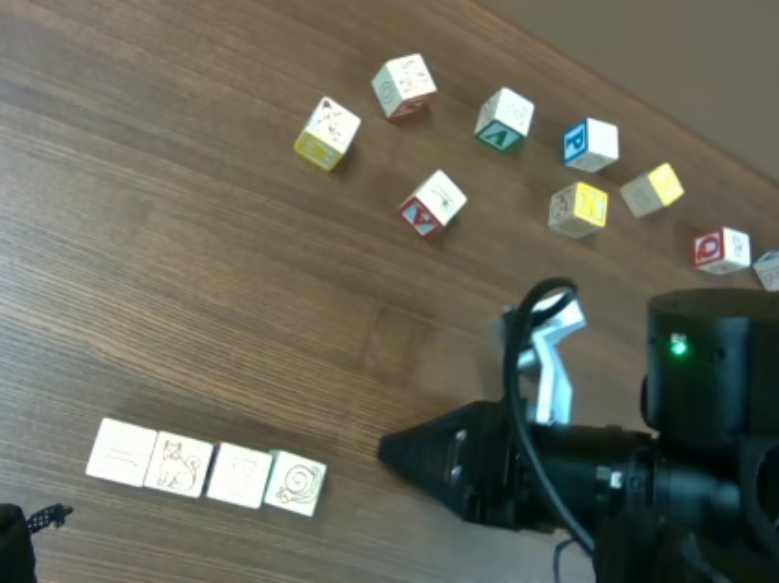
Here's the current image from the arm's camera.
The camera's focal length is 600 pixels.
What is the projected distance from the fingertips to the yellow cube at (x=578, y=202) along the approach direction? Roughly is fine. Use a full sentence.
Along the gripper's pointing direction, the yellow cube at (x=578, y=202) lies ahead of the fingertips by 15 inches.
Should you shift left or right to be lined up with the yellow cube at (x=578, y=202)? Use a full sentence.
In the photo, the yellow cube at (x=578, y=202) is found to the right of the gripper.
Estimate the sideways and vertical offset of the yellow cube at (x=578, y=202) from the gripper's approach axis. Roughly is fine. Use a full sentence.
In the gripper frame, pointing the fingers straight at the yellow cube at (x=578, y=202) calls for a shift of 7 inches to the right and 2 inches down.
